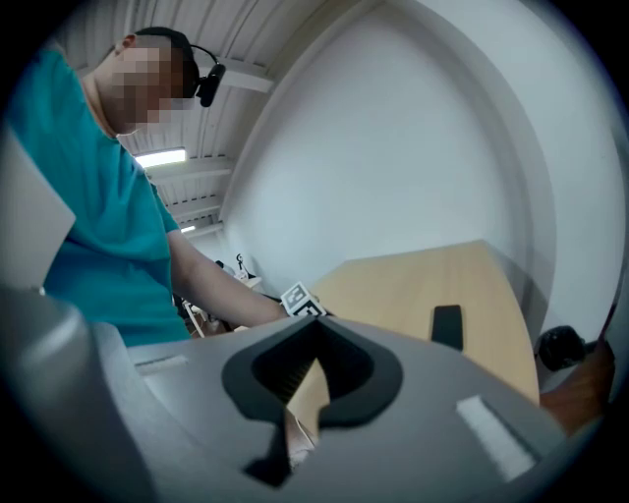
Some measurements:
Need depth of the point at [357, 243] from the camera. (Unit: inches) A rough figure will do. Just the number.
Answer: 46
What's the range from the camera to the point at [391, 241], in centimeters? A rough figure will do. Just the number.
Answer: 95
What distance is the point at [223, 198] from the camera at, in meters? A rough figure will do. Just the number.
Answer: 3.04
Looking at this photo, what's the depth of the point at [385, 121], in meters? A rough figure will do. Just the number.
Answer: 0.70
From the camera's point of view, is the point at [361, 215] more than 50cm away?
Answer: Yes.
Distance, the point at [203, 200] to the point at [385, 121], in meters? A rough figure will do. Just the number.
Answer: 4.12
